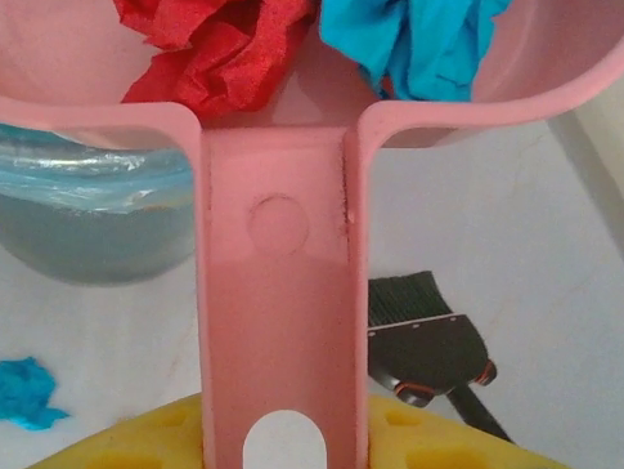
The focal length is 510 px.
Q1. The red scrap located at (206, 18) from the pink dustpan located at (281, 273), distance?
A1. About 5.5 centimeters.

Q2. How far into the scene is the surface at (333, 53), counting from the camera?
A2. About 11.4 centimeters.

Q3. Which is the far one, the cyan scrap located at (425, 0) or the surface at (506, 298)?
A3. The surface at (506, 298).

